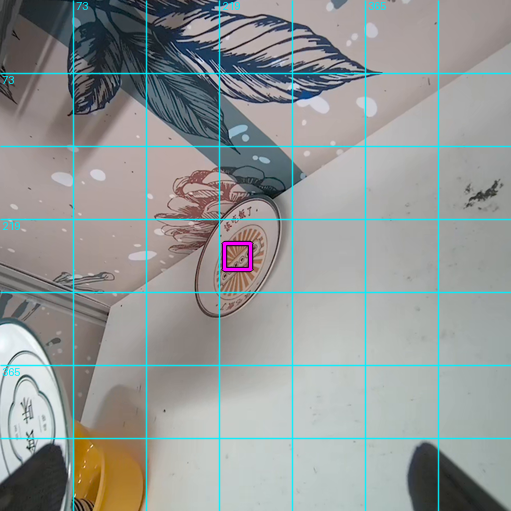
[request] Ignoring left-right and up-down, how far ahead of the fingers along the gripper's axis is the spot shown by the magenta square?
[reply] 39.9 cm
